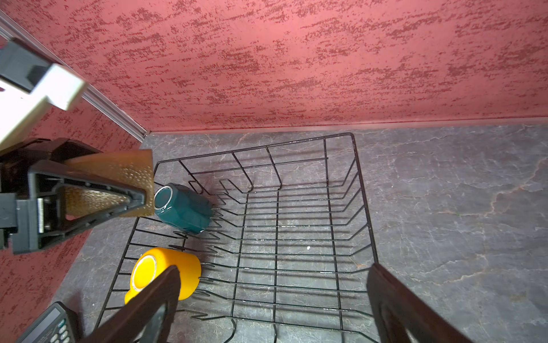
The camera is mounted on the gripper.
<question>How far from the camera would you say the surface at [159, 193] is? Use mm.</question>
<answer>382mm from the camera.</answer>
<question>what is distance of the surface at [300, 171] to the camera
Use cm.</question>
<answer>That's 47.5cm.</answer>
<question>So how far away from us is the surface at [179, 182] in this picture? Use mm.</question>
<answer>Looks like 574mm.</answer>
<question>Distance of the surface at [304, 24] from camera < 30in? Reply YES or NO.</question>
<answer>YES.</answer>
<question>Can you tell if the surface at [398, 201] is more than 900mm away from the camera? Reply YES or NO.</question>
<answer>NO.</answer>
